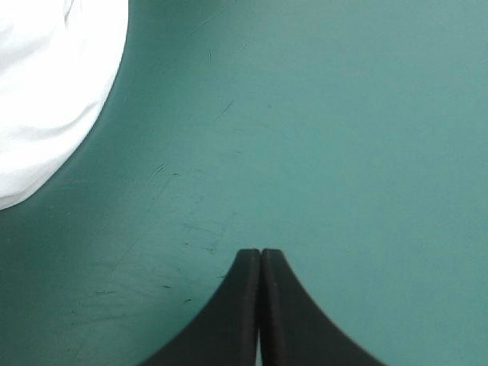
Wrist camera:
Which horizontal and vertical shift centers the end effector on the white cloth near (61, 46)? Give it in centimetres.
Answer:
Approximately 16.1 centimeters left and 5.5 centimeters up.
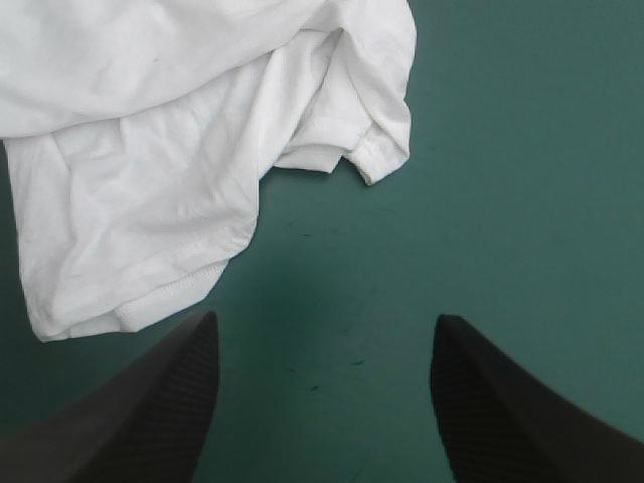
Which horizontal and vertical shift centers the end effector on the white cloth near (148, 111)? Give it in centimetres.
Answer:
Approximately 11.3 centimeters left and 2.4 centimeters up.
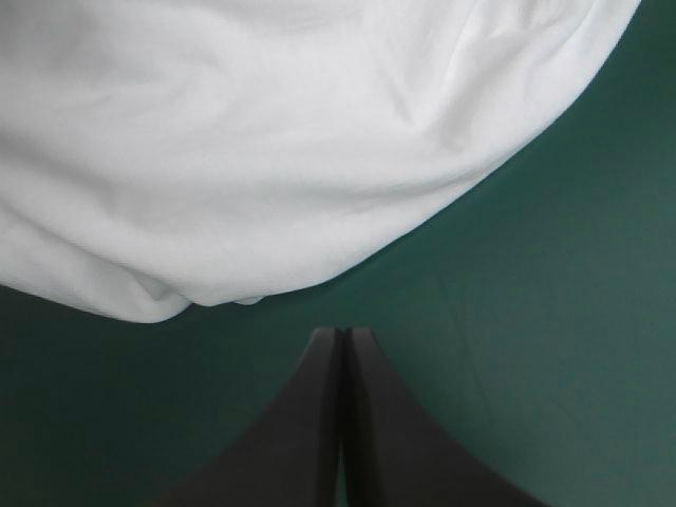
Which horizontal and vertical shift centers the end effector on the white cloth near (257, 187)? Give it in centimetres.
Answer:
Approximately 3.3 centimeters left and 1.6 centimeters up.
